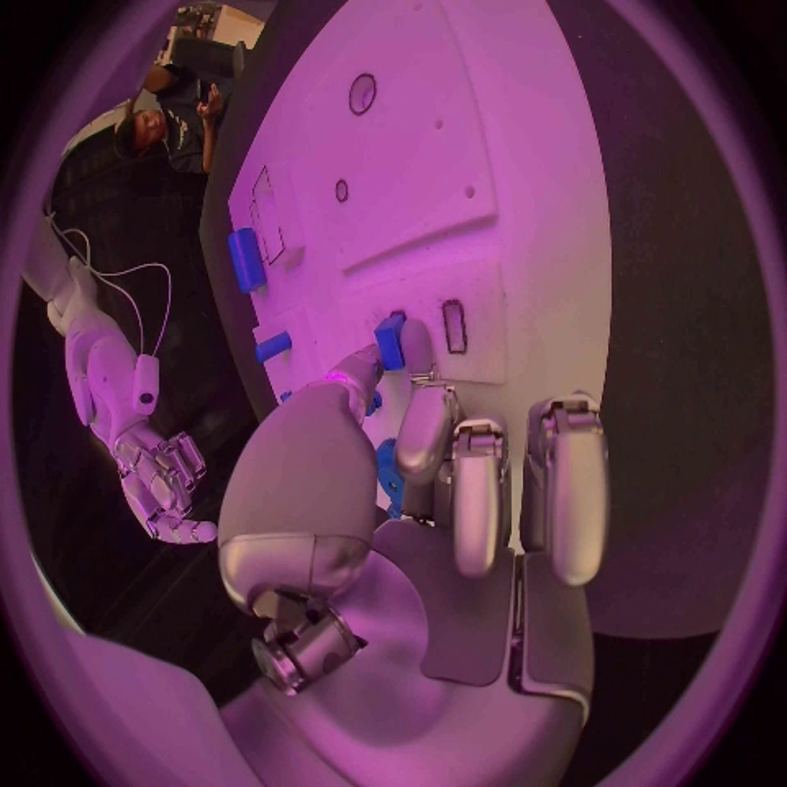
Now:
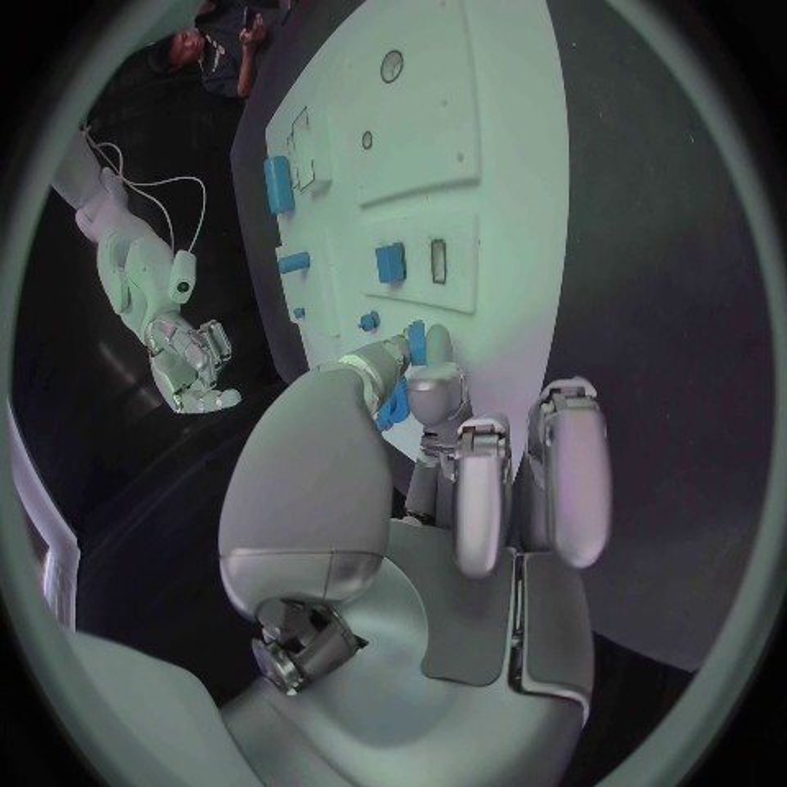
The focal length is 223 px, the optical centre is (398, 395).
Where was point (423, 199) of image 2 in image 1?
[423, 251]
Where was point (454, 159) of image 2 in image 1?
[462, 195]
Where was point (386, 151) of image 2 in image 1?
[368, 199]
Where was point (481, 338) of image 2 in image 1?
[515, 409]
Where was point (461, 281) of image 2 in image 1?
[487, 347]
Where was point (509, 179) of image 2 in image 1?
[534, 210]
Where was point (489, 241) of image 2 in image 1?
[517, 293]
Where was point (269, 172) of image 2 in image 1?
[235, 248]
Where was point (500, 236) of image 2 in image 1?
[531, 285]
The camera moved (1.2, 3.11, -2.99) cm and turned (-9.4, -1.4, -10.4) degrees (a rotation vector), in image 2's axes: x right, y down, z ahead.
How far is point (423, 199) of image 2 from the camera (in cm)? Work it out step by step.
Same point in image 1: (423, 251)
Lens distortion: too large to triangulate
Estimated depth ≈ 13.2 cm
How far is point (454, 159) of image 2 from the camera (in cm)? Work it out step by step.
Same point in image 1: (462, 195)
Lens distortion: too large to triangulate
Estimated depth ≈ 10.0 cm
